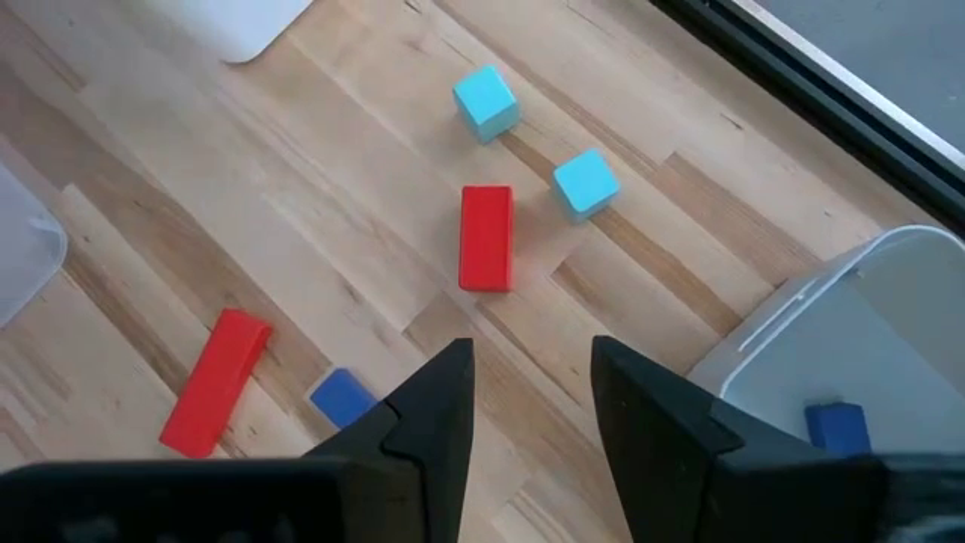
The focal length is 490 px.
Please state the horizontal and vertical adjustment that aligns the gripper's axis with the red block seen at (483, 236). 16 mm left, 24 mm down
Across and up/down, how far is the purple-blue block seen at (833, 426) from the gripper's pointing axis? 182 mm right, 121 mm down
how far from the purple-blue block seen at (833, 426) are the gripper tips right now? 254 mm
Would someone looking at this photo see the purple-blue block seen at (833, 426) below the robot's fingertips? yes
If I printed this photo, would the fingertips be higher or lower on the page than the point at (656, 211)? lower
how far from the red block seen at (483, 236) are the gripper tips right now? 182 mm
